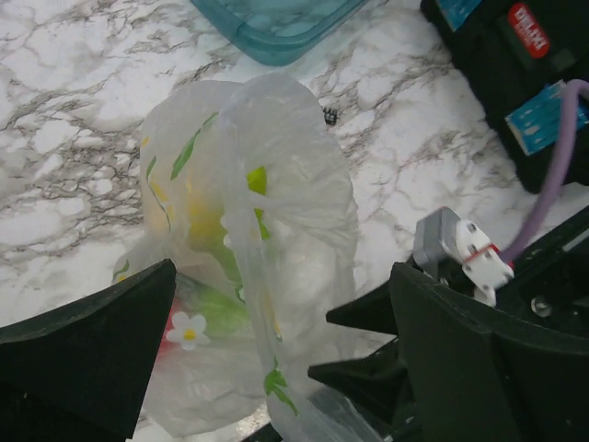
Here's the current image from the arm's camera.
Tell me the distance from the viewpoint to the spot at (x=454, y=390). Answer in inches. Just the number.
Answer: 3.6
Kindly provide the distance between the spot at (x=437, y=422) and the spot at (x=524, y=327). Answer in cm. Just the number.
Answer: 3.9
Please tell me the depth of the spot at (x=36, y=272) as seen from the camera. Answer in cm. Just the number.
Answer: 42.6
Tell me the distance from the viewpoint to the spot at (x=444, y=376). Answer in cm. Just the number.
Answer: 9.7
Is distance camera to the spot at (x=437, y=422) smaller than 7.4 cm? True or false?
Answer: False.
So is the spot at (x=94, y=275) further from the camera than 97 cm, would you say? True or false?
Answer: False.
